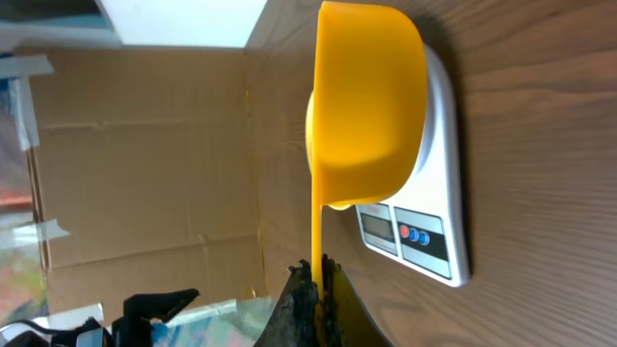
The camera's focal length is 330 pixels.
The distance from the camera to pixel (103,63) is 917 millimeters.
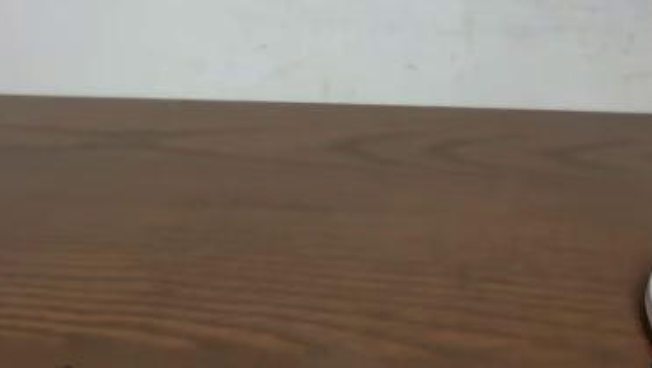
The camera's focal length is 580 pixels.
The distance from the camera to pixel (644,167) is 490 millimeters.
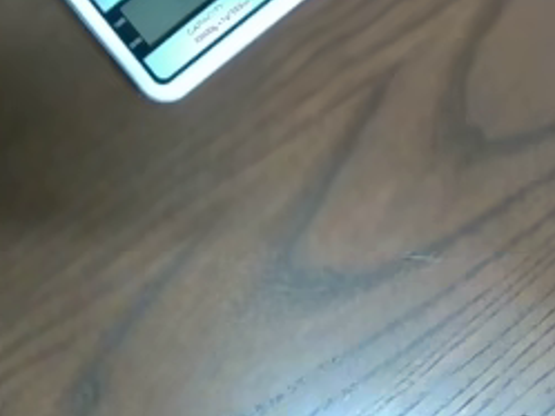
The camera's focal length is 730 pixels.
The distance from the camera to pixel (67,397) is 291 millimeters.
